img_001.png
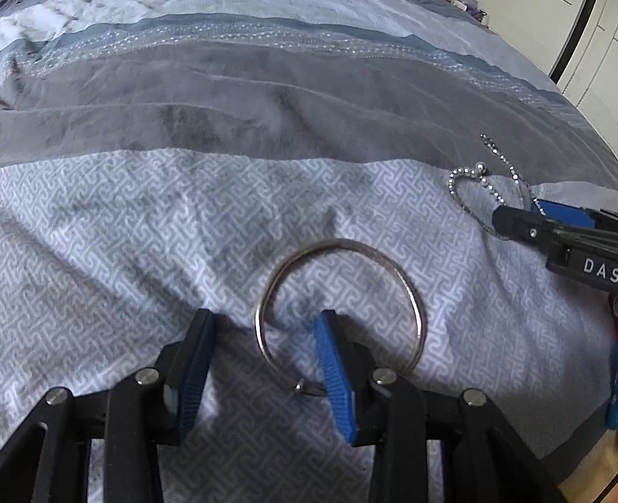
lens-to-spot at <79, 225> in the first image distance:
4.1in.
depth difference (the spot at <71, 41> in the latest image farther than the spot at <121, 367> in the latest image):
4.5in.
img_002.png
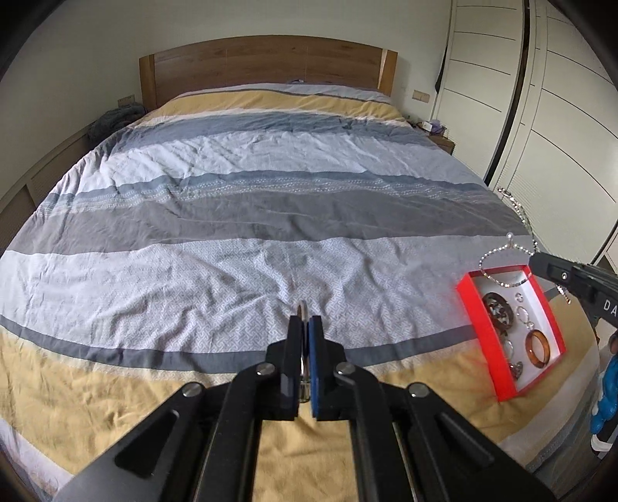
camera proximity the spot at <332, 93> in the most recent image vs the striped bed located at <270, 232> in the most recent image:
The striped bed located at <270, 232> in the most recent image.
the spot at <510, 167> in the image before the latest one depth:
7.8in.
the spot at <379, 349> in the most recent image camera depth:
10.2in.
